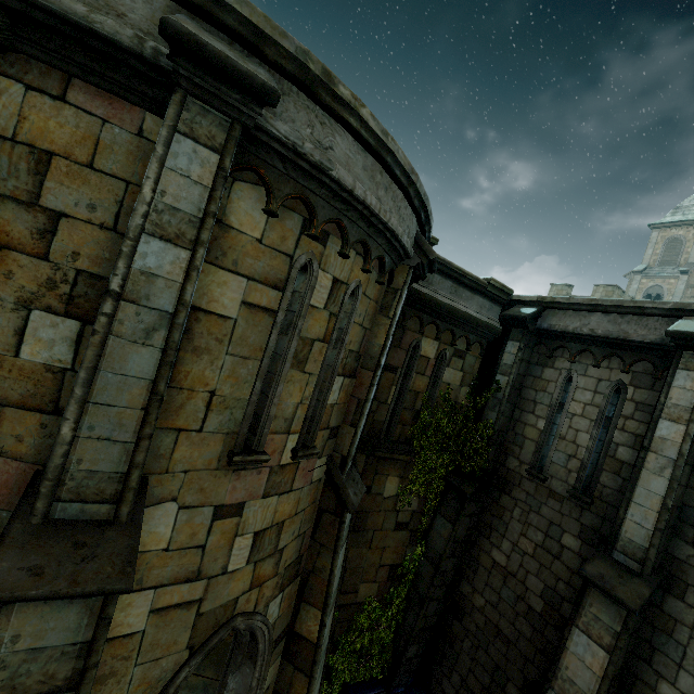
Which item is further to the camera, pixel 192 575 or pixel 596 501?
pixel 596 501

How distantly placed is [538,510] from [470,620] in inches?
124

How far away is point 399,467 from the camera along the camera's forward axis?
862 centimetres

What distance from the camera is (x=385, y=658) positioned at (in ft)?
27.8

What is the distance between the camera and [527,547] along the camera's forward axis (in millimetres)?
7742

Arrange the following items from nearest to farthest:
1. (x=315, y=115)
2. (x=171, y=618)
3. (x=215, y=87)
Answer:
1. (x=215, y=87)
2. (x=315, y=115)
3. (x=171, y=618)

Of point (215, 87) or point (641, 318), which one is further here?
point (641, 318)

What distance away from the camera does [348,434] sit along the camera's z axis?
5.97 meters

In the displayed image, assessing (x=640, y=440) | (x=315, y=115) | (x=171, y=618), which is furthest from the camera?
(x=640, y=440)

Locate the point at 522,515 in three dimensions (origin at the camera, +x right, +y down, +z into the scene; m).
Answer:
(4.07, 3.91, 8.05)

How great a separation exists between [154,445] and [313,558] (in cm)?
384

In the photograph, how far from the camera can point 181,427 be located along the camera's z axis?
367 cm

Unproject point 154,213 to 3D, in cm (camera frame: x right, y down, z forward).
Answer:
(-164, -114, 295)

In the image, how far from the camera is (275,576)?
512 centimetres

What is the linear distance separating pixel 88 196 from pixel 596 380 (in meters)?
9.14

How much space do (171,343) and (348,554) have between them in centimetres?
709

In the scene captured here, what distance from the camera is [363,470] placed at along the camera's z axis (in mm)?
8078

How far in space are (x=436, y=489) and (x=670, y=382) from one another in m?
5.58

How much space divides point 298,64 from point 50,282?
2986mm

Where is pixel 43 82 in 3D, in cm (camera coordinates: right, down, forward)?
(-249, -217, 286)

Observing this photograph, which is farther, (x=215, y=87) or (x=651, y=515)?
(x=651, y=515)

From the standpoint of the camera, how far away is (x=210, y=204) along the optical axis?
3105 millimetres

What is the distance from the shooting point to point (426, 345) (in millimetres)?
8492
